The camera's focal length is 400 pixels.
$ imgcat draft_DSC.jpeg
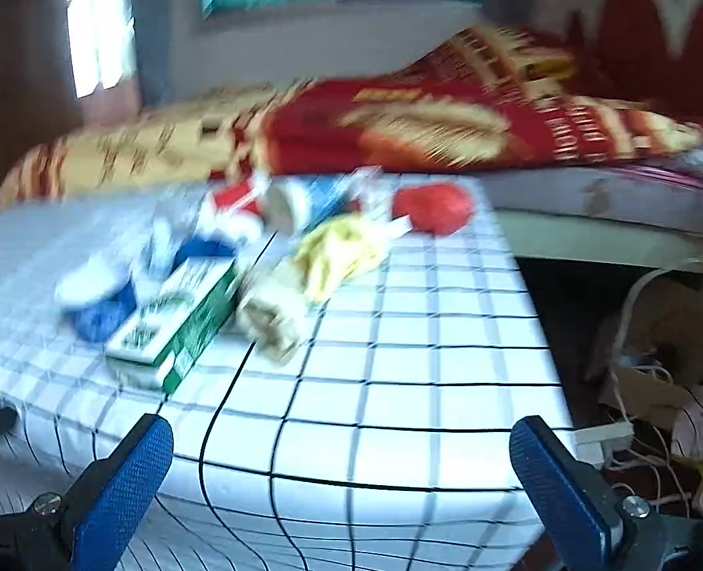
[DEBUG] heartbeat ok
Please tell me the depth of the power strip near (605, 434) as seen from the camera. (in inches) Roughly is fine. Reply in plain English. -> The power strip near (605, 434) sits about 24 in away.
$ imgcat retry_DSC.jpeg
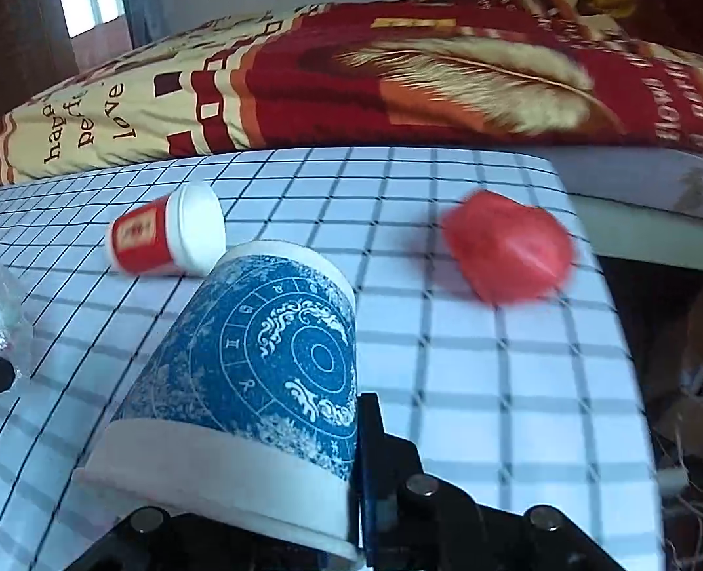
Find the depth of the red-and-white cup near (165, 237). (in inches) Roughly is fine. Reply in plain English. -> The camera is 10 in from the red-and-white cup near (165, 237).
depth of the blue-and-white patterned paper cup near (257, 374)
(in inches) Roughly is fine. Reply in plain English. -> Approximately 3 in.
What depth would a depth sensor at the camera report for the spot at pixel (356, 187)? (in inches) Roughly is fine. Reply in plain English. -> Roughly 14 in.
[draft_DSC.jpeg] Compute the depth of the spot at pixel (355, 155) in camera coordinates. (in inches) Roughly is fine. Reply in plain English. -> 26 in.
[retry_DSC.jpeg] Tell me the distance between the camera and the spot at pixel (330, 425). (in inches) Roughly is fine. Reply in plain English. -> Approximately 3 in.
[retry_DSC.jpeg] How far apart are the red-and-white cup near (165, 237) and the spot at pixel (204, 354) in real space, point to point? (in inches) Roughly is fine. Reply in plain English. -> I get 8 in.
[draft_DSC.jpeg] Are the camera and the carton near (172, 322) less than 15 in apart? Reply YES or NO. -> YES
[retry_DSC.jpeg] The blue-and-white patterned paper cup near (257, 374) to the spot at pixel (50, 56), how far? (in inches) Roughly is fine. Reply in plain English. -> roughly 117 in
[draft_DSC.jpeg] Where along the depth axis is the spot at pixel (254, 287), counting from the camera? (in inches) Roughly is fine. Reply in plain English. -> Close to 11 in.
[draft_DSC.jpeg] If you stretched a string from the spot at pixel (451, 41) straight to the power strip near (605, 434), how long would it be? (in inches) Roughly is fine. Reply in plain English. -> Around 67 in.
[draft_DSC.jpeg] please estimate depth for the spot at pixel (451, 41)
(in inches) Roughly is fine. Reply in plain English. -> Depth: 62 in.
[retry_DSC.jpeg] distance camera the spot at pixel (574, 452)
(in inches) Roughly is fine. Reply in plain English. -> About 6 in from the camera.
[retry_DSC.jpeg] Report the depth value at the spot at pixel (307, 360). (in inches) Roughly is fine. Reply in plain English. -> About 4 in from the camera.
